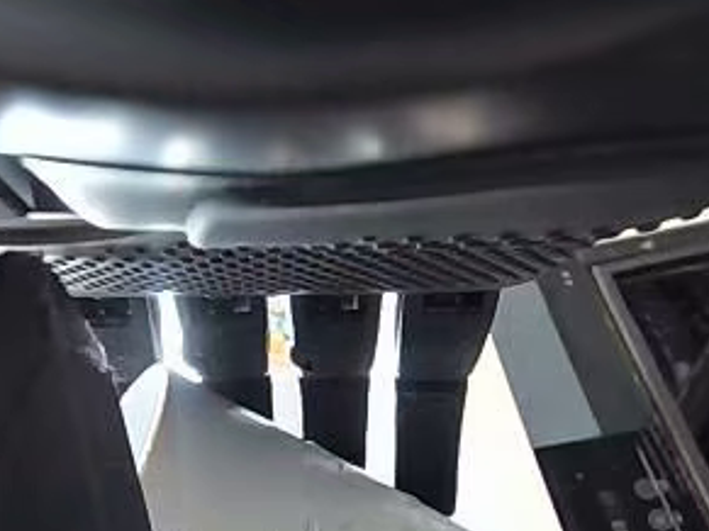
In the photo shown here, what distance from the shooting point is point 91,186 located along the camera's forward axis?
0.189ft

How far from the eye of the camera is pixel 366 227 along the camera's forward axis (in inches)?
2.50

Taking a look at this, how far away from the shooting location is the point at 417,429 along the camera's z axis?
0.148 m

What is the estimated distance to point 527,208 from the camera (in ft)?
0.212

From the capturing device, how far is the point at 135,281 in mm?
101

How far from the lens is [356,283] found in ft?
0.343

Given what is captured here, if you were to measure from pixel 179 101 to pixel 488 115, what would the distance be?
0.023 m

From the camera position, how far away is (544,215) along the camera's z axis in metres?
0.066

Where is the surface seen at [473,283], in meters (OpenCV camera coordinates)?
(0.016, 0.003, 0.101)

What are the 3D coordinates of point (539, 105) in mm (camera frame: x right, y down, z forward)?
(13, -11, 58)

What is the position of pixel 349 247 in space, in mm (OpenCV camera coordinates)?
(-1, -2, 84)

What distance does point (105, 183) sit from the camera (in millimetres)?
57

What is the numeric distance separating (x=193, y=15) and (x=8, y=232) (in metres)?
0.031

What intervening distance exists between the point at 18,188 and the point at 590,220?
4.8 cm

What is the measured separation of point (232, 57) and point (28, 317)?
2.4cm

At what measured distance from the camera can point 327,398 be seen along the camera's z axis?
144 millimetres
